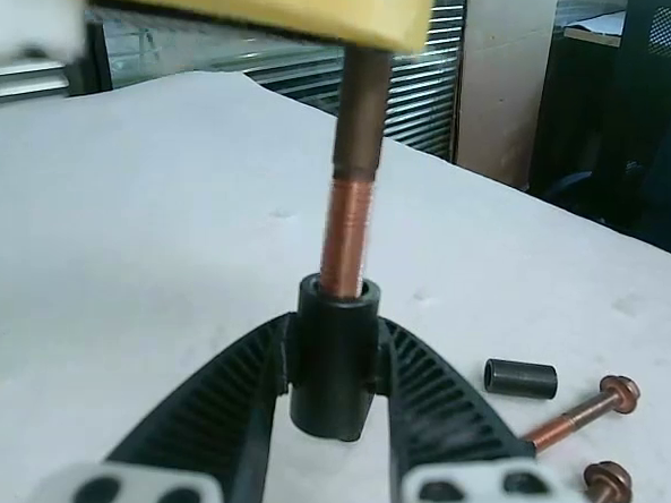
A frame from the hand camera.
[request] How far would I have to move to get from pixel (609, 185) to the black sleeve near (333, 373) in a straight line, in inches? Answer in a sentence.
[reply] Taking depth into account, pixel (609, 185) and the black sleeve near (333, 373) are 22.2 in apart.
[request] I'd like to know which is nearer the camera: pixel (329, 400) or pixel (609, 185). Answer in a sentence.
[reply] In the comparison between pixel (329, 400) and pixel (609, 185), the closer to the camera is pixel (329, 400).
[request] Say which is nearer to the lens: the black sleeve near (333, 373) or pixel (189, 444). Answer in a sentence.
[reply] Depth-wise, of the black sleeve near (333, 373) and pixel (189, 444), the nearer is pixel (189, 444).
[request] What's the z-distance of pixel (264, 253) from the camera, in inches? Answer in a sentence.
[reply] Pixel (264, 253) sits 14.8 in from the camera.
[request] I need to know if pixel (114, 187) is closer than 10 in to the camera. (Y/N)
[reply] N
[request] Tell me if pixel (637, 472) is beyond 6 in from the camera. (Y/N)
[reply] Y
[request] how far away is pixel (392, 190) from the camera in this shot
Give it in inches. Answer in a sentence.
[reply] The picture puts pixel (392, 190) at a depth of 18.8 in.
